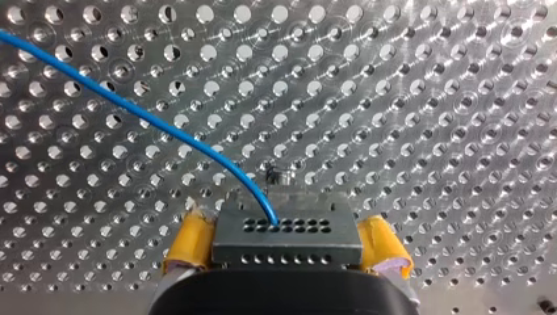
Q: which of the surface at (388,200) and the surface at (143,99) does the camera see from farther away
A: The surface at (388,200)
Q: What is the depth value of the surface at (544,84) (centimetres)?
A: 23.3 centimetres
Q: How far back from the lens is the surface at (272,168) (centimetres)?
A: 25.4 centimetres
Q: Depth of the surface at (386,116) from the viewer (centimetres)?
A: 24.0 centimetres
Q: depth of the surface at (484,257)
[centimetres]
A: 29.2 centimetres
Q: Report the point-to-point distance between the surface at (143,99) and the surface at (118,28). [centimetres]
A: 4.0 centimetres
